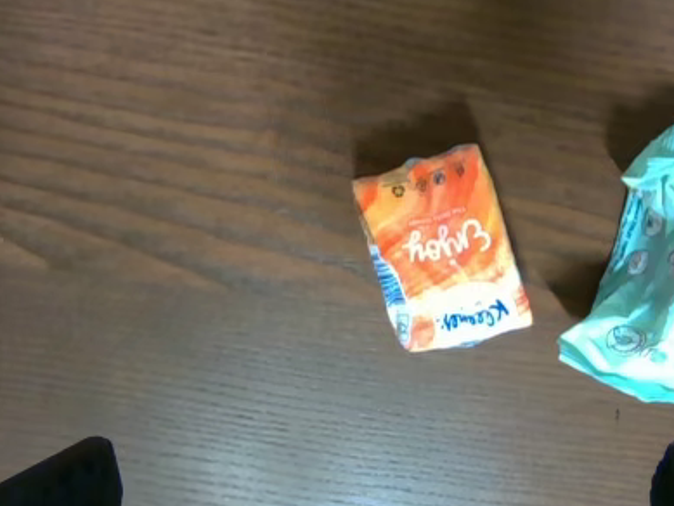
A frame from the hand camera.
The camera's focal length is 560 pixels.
Q1. Guess how far the small orange packet @ (440,250) is from the lens.
A1. 8.1 inches.

Q2. Let me know the depth of pixel (47,373).
A2. 10.0 inches.

Q3. From where the camera sits, does pixel (153,160) lie nearer than pixel (428,305)?
A3. No.

